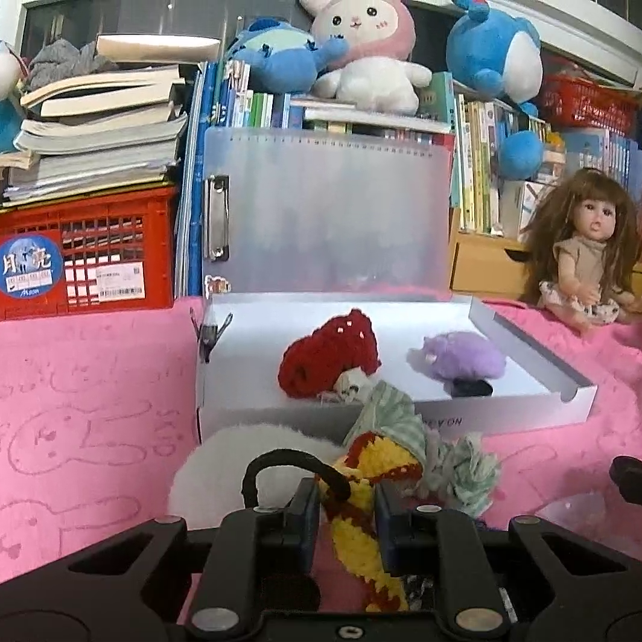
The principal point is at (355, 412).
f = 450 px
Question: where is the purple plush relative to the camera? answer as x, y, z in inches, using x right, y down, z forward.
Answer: [3.3, -0.8, 14.1]

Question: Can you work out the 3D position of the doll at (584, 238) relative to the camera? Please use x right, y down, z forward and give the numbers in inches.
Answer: [13.5, -8.1, 22.5]

